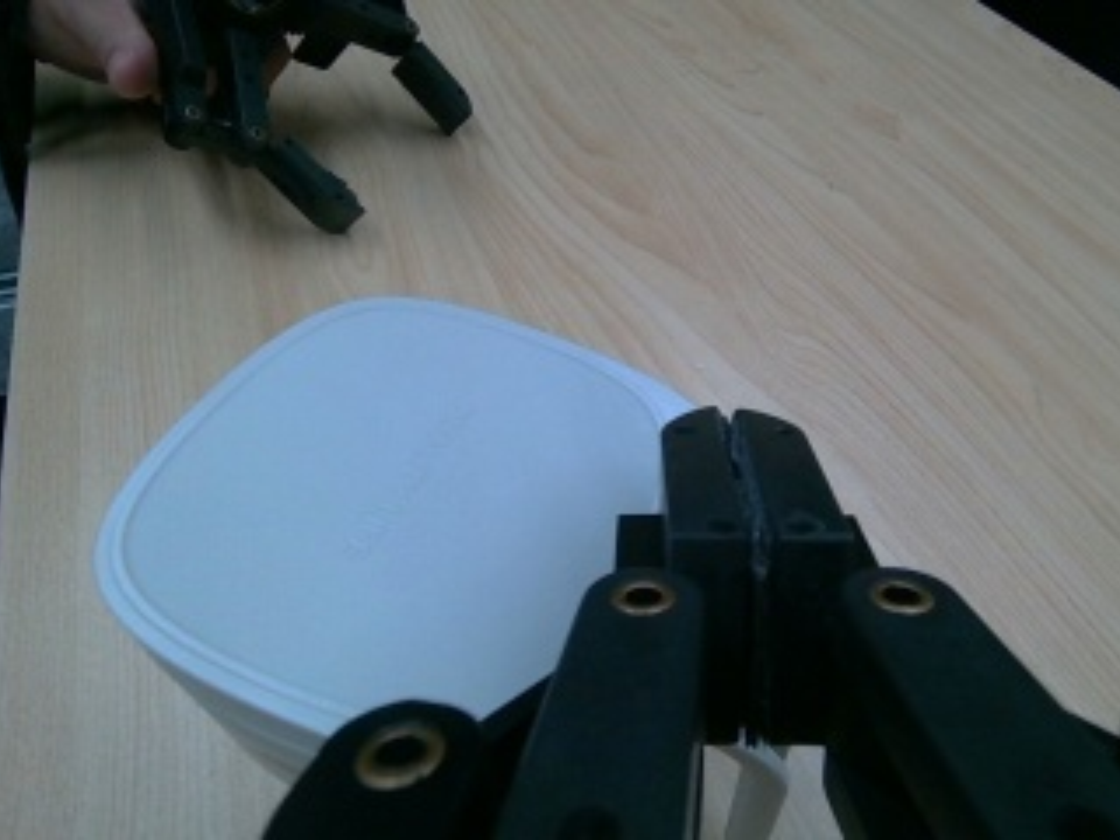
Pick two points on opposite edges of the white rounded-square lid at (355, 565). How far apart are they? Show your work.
True size ≈ 7.6 cm
Endpoints: (279, 717), (480, 317)
Apparent size = √((480 - 279)² + (717 - 317)²) = 448 px
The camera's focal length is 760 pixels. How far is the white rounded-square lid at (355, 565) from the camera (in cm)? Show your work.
Distance = focal length × true size / apparent size = 760 × 7.6 / 448 = 12.9 cm
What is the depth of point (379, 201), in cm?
35.2
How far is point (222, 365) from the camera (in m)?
0.281
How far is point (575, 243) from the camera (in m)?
0.343
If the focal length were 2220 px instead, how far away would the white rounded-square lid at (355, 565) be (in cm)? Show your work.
Distance = focal length × true size / apparent size = 2220 × 7.6 / 448 = 37.7 cm
